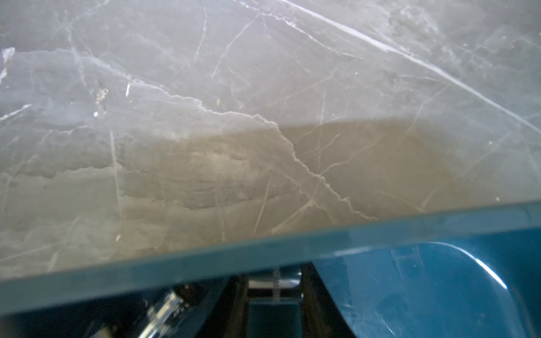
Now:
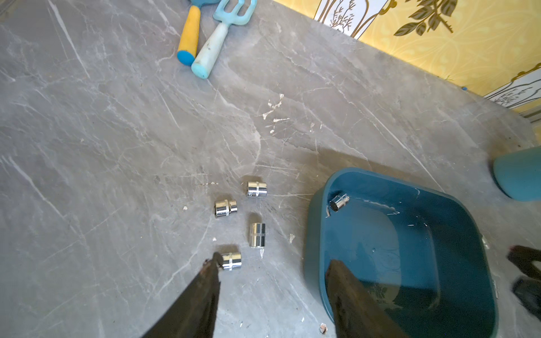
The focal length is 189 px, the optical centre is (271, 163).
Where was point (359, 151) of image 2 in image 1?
[248, 111]
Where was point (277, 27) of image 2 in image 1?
out of view
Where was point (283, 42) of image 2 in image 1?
out of view
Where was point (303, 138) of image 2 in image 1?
[71, 143]
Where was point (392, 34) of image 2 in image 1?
out of view
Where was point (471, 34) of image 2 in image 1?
out of view
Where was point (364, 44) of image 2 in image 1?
out of view
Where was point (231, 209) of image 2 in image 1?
out of view
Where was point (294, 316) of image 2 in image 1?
out of view
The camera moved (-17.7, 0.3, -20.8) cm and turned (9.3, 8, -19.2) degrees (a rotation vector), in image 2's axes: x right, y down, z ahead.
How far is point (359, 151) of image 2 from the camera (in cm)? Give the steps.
In image 1: (248, 111)
Lens distortion: small
Corrected for the turn = (248, 111) rotated by (-9.3, -8, 19.2) degrees = (236, 133)
Shift in x = 236 - 359 = -123 px
Pixels from centre = 236 - 271 = -35 px
Depth = (focal length * move right - pixels from centre * move ahead) / shift = (189 * (-17.7) - (-35) * (-20.8)) / (-123) = (-3345.3 - 728) / (-123) = -4073.3 / (-123) = 33.1 cm
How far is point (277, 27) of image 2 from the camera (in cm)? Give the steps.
In image 1: out of view, so can't triangulate
Depth by eye ~ 37.1 cm
